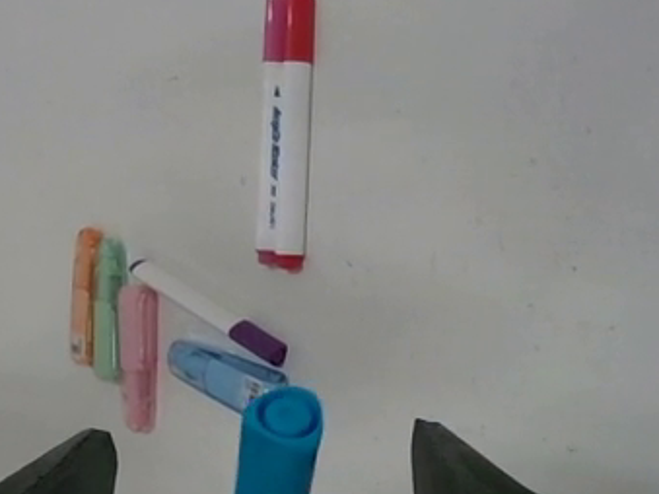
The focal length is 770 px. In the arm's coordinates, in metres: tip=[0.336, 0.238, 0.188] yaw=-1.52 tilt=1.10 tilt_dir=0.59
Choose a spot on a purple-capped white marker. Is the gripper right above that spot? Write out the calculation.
Purple-capped white marker: pixel (257, 341)
Going straight down, the gripper lands at: (610, 393)
Error right in the image ≈ -0.167 m
Error up in the image ≈ 0.020 m
Image right, in the arm's axes = (cos(yaw), sin(yaw)) = (cos(-1.52), sin(-1.52)) = (0.051, -0.999)
Image up, in the arm's axes = (-sin(yaw), cos(yaw)) = (0.999, 0.051)
Move = error right × image right + error up × image up = -0.167 × (0.051, -0.999) + 0.020 × (0.999, 0.051) = (0.011, 0.168) m
New position = tip + move = (0.336, 0.238) + (0.011, 0.168) = (0.347, 0.406) m
Length of the move = √(0.011² + 0.168²) = 0.168 m
Lined up (within 0.02 m)? 0.168 ≥ 0.02, so no
